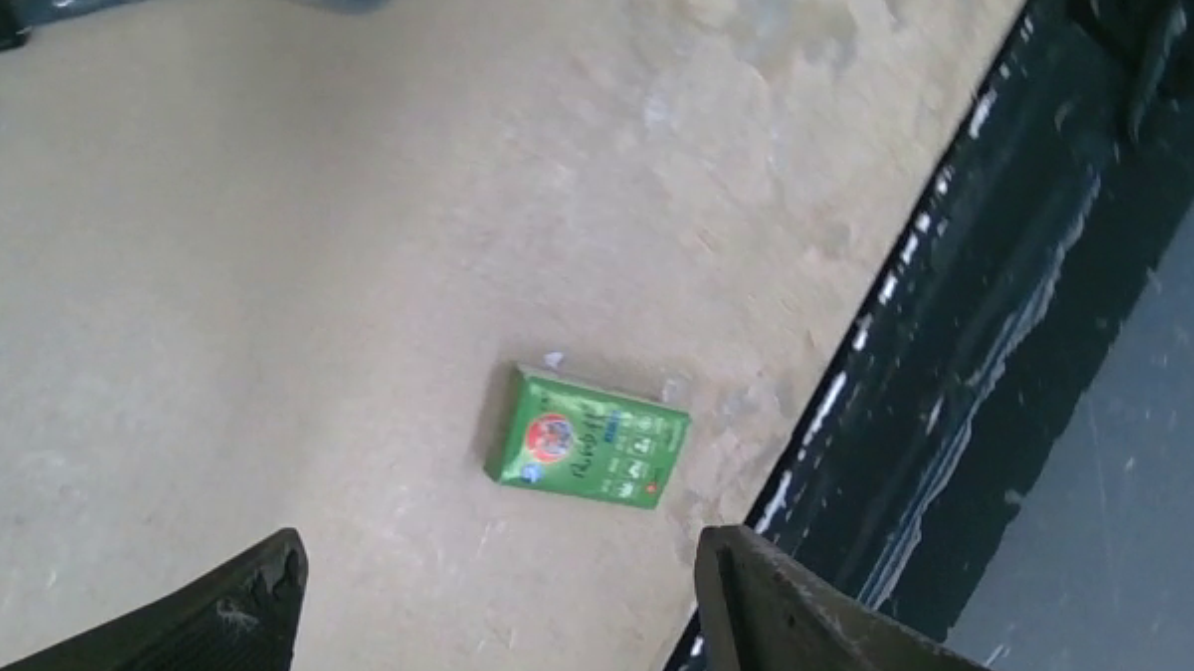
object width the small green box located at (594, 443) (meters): 0.033
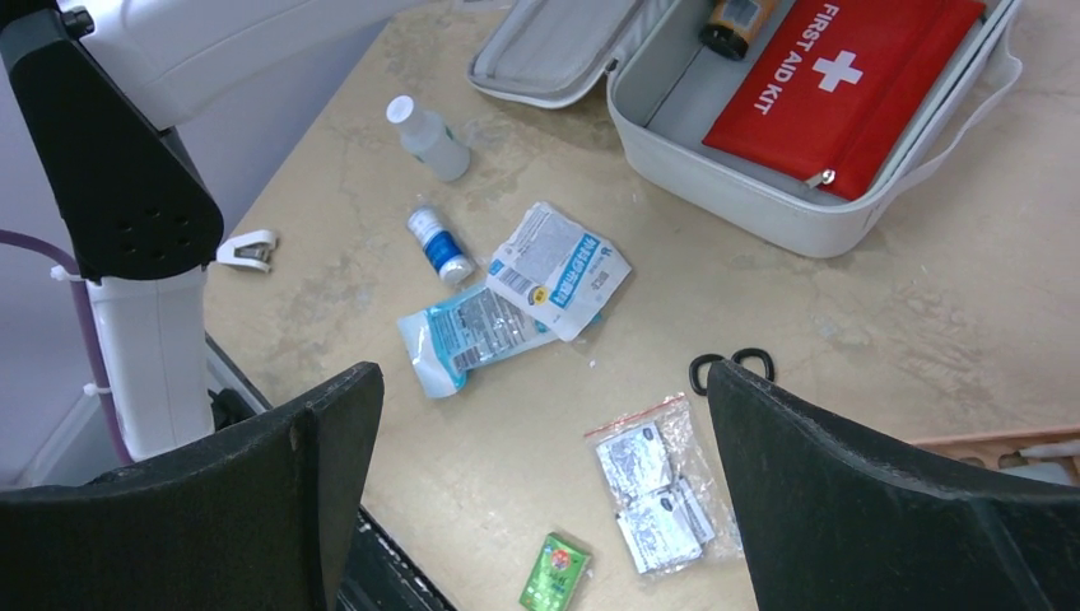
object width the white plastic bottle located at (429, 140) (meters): 0.044
